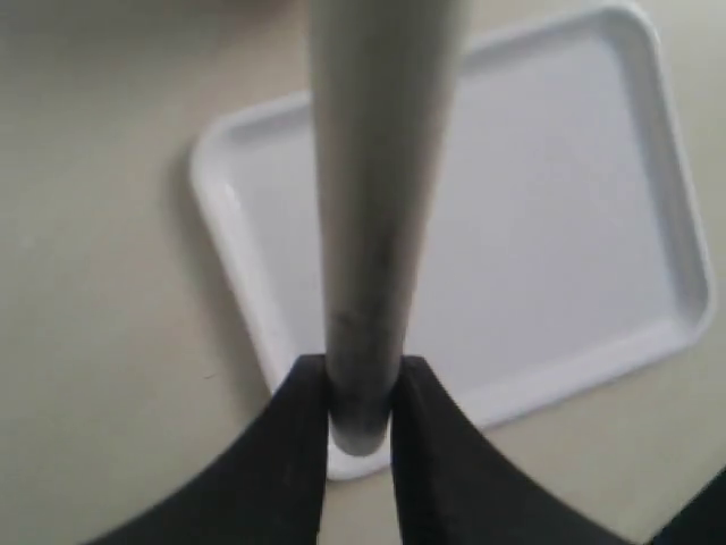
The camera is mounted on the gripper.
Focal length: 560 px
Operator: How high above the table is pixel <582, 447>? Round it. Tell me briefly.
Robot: Relative to the table, the height of pixel <582, 447> is 0 centimeters.
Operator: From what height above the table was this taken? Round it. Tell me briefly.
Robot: The camera is 28 centimeters above the table.
